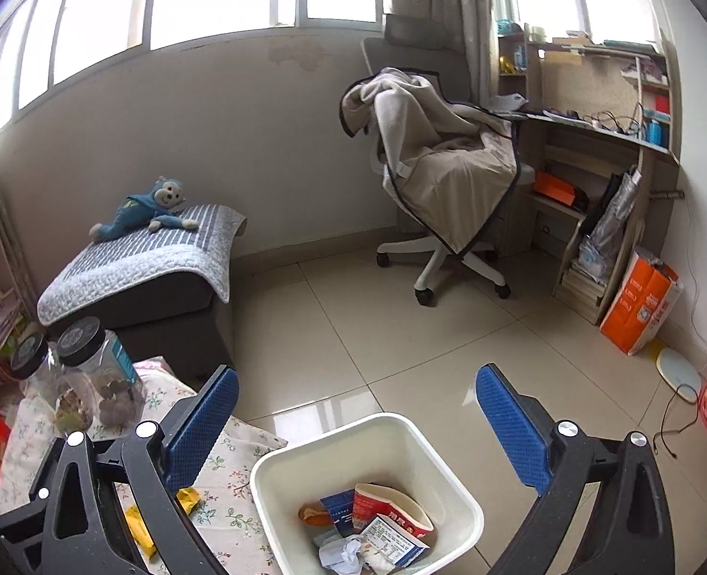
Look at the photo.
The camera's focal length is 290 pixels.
- What distance separates pixel column 333, row 74 from the camera? No need to be exact. Tell me briefly.
- About 977mm from the camera.
- So how far away from us is pixel column 528, row 272 in this picture? No need to be exact. Tell me briefly.
- Its depth is about 1202mm.
- Tell me the distance between pixel column 333, row 74 and pixel column 191, row 248. No need to be exact. Tell me briefly.
- I'd say 923mm.
- How far is pixel column 381, row 264 from me, looking through this camera? No need to be exact. Tell me briefly.
- Roughly 1275mm.
